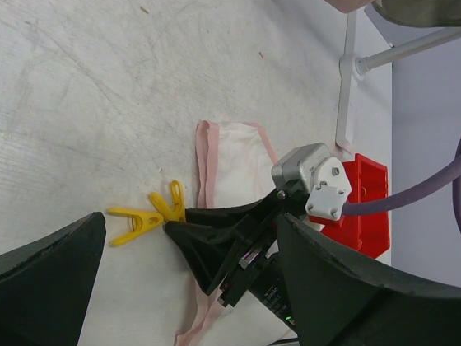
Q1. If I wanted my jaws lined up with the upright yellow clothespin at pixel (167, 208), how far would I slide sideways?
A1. left by 3.3cm

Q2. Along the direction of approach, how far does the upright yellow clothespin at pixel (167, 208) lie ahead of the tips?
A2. about 10.6cm

